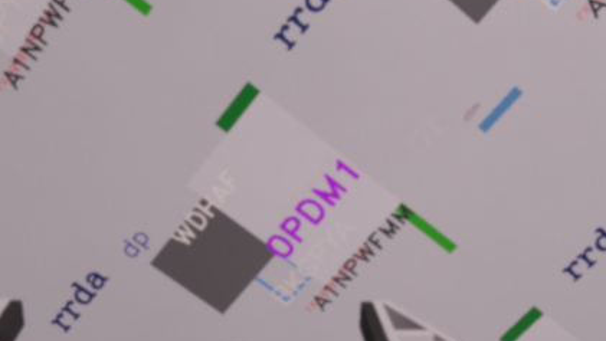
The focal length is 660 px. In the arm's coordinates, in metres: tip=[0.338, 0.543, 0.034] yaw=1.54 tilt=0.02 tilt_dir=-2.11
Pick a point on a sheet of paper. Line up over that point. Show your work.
Sheet of paper: at (242, 156)
Going straight down, the gripper lands at: (211, 204)
Offset right in the image ≈ 0.009 m
Offset up in the image ≈ 0.014 m
Image right, in the arm's axes = (cos(yaw), sin(yaw)) = (cos(1.54), sin(1.54)) = (0.031, 1.000)
Image up, in the arm's axes = (-sin(yaw), cos(yaw)) = (-1.000, 0.031)
Move = offset right × image right + offset up × image up = 0.009 × (0.031, 1.000) + 0.014 × (-1.000, 0.031) = (-0.014, 0.009) m
Goal = tip + move = (0.338, 0.543) + (-0.014, 0.009) = (0.324, 0.552) m
Length of the move = √((-0.014)² + 0.009²) = 0.017 m
Lined up to begin with (within 0.02 m)? 0.017 < 0.02, so yes
